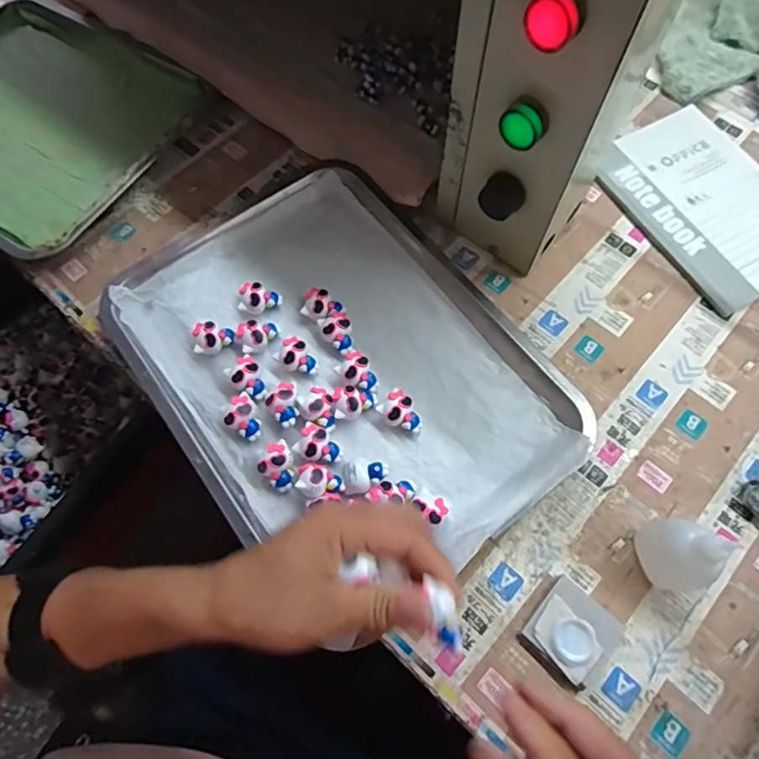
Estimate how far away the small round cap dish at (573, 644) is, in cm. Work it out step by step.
Edge pixels: (573, 617), (573, 666)
Actual size: about 3.2 cm
Size in the image = 666 - 617 = 49 px
Focal length: about 530 px
Depth = focal length * actual size / size in the image = 530 * 3.2 / 49 = 34.6 cm
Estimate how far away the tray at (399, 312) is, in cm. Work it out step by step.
Edge pixels: (175, 247), (461, 572)
Actual size: about 34.5 cm
Size in the image = sqrt((461 - 175)^2 + (572 - 247)^2) = 433 px
Depth = focal length * actual size / size in the image = 530 * 34.5 / 433 = 42.2 cm
